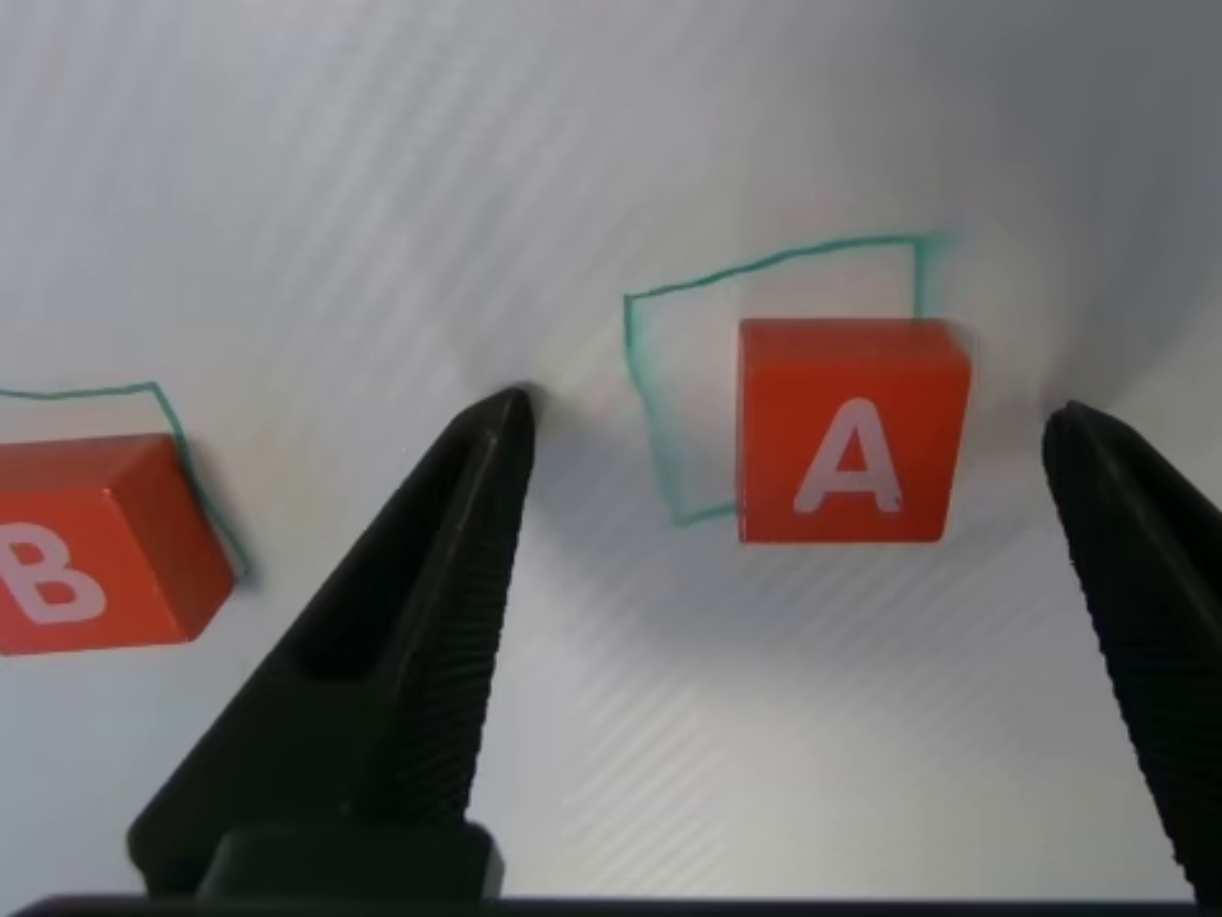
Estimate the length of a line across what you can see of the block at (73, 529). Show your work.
Actual span ≈ 3.1 cm
Endpoints: (67, 442), (83, 648)
Span in pixels = √((83 − 67)² + (648 − 442)²) = 207 px
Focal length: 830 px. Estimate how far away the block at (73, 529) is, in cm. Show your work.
Distance = focal length × actual span ÷ span in pixels = 830 × 3.1 ÷ 207 = 12.4 cm
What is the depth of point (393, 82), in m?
0.101
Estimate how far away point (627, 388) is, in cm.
12.3
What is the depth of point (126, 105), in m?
0.101
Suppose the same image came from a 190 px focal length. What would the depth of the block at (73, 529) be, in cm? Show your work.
Distance = focal length × actual span ÷ span in pixels = 190 × 3.1 ÷ 207 = 2.8 cm
